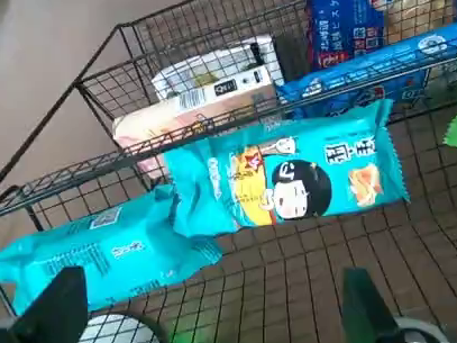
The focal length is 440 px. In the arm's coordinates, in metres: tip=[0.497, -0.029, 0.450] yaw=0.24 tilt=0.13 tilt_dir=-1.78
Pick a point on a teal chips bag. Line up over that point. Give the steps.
Teal chips bag: pixel (286, 173)
Going straight down, the gripper lands at: (232, 197)
Offset right in the picture ≈ 0.027 m
Offset up in the picture ≈ 0.013 m
Picture right, in the arm's axes = (cos(yaw), sin(yaw)) = (cos(0.24), sin(0.24)) = (0.971, 0.238)
Picture up, in the arm's axes = (-sin(yaw), cos(yaw)) = (-0.238, 0.971)
Move = offset right · picture right + offset up · picture up = 0.027 · (0.971, 0.238) + 0.013 · (-0.238, 0.971) = (0.023, 0.019) m
New position = tip + move = (0.497, -0.029) + (0.023, 0.019) = (0.520, -0.010) m
Distance to move = √(0.023² + 0.019²) = 0.030 m
Lined up before the move (within 0.02 m)? 0.030 ≥ 0.02, so no
